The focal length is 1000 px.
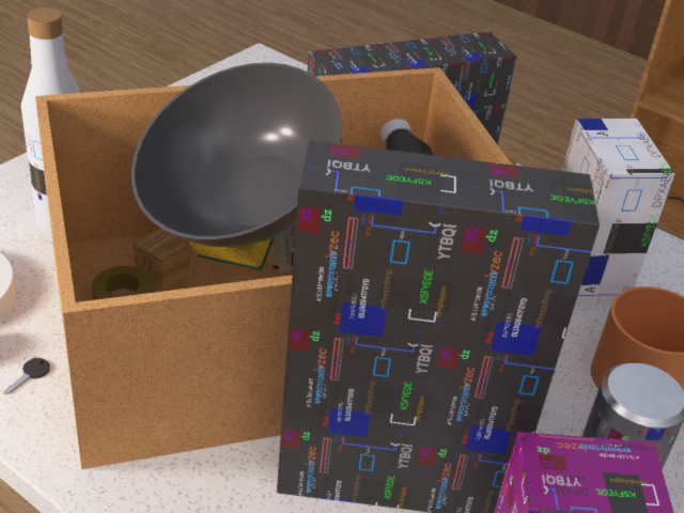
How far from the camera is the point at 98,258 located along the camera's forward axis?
1005 mm

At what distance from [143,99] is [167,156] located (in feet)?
0.27

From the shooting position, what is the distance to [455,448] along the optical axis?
29.55 inches

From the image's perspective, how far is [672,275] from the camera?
1070mm

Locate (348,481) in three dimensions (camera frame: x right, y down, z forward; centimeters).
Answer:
(0.5, 17.6, 78.5)

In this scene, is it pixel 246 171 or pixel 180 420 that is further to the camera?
pixel 246 171

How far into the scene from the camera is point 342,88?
99.8 centimetres

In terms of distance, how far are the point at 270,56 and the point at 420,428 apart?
2.508 feet

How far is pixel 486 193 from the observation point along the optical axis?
0.63 metres

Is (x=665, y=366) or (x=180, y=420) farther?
(x=665, y=366)

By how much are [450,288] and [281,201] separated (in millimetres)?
261

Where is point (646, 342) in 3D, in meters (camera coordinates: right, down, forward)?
(0.293, 0.083, 0.966)

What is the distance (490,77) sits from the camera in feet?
3.58

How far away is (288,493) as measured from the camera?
0.80 m

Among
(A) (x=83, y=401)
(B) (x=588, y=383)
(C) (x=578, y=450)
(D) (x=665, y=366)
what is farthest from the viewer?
(B) (x=588, y=383)

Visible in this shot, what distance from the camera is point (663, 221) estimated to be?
2659 millimetres

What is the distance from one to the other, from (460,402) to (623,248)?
13.34 inches

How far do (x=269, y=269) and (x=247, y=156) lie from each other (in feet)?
0.48

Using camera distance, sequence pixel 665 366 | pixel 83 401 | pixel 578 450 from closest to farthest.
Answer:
pixel 578 450
pixel 83 401
pixel 665 366

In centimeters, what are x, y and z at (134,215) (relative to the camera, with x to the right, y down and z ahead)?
(-21.2, -4.2, 102.1)

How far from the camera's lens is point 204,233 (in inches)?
33.80

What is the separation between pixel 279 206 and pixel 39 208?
0.29 meters
